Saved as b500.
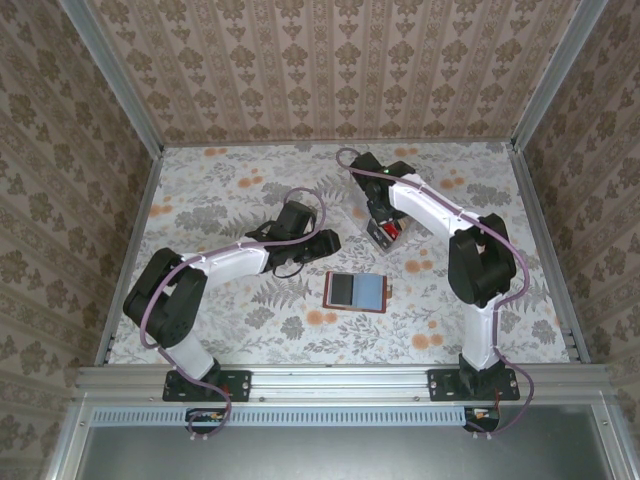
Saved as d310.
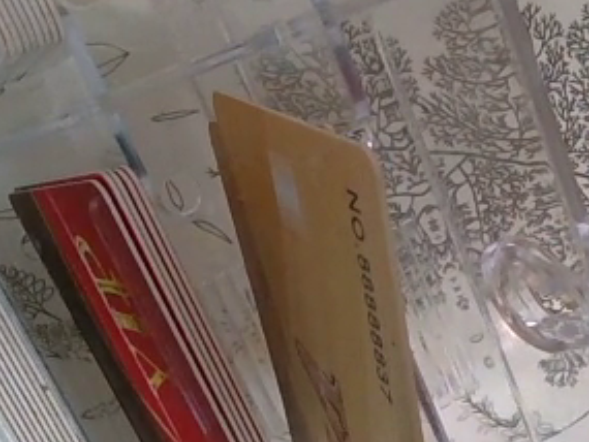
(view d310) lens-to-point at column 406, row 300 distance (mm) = 202
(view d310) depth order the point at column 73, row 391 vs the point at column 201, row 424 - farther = point at column 73, row 391
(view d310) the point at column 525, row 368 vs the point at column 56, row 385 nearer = point at column 56, row 385
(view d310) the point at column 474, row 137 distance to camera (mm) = 200
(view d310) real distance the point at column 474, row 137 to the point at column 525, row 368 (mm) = 65
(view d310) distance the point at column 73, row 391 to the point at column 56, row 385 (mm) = 4
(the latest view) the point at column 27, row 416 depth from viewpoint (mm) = 183
